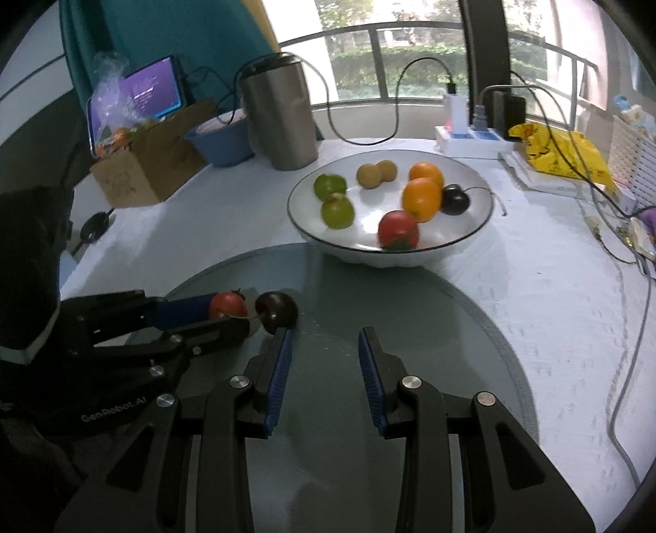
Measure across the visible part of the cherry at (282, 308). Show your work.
Physical span ≈ 2.5 cm
Edge pixels: (257, 316), (297, 305)
Span in the image = √((297 − 257)² + (316 − 305)²) = 41 px
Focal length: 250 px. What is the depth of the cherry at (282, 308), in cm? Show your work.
Depth = focal length × physical span / span in the image = 250 × 2.5 / 41 = 15.2 cm
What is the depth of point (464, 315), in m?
0.136
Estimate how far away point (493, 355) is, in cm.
11.3
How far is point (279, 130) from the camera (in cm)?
29.3
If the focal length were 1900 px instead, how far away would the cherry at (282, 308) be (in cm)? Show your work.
Depth = focal length × physical span / span in the image = 1900 × 2.5 / 41 = 115.9 cm
